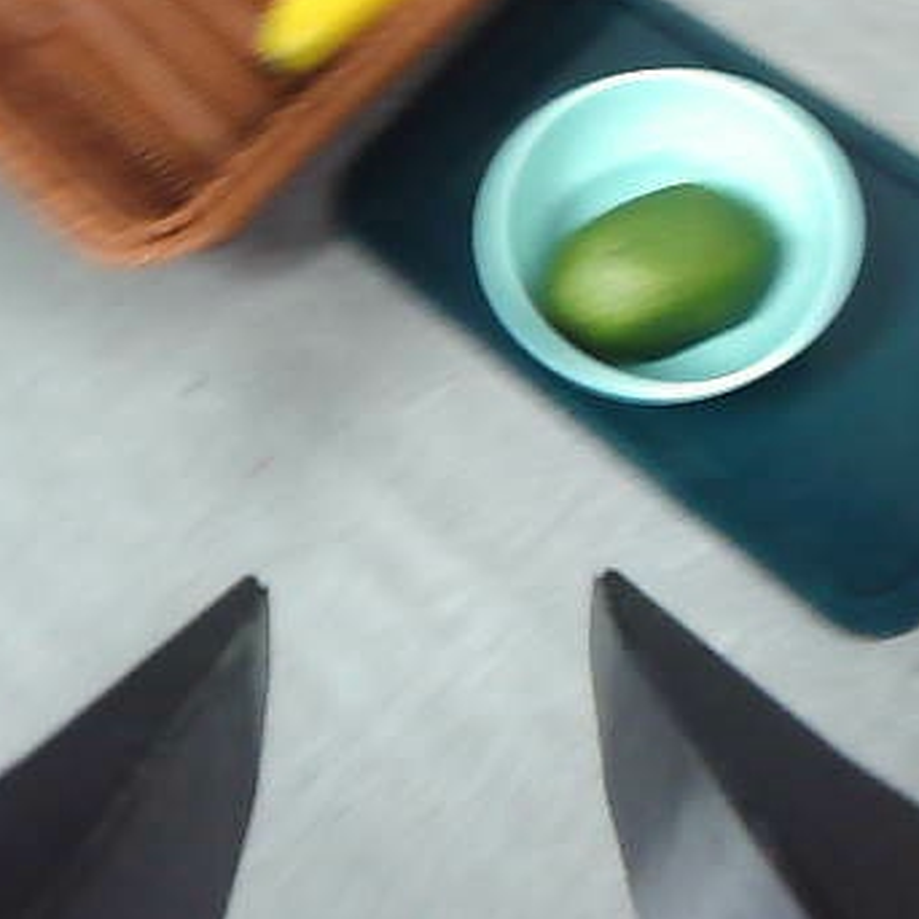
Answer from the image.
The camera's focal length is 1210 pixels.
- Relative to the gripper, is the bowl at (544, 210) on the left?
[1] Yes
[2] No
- 2
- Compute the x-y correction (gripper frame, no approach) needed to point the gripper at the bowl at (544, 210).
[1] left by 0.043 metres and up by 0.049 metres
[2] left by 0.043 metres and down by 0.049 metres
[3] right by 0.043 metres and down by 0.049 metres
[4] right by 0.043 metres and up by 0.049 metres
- 3
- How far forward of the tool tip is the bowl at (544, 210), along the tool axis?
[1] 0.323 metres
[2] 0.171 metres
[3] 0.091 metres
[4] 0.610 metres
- 1
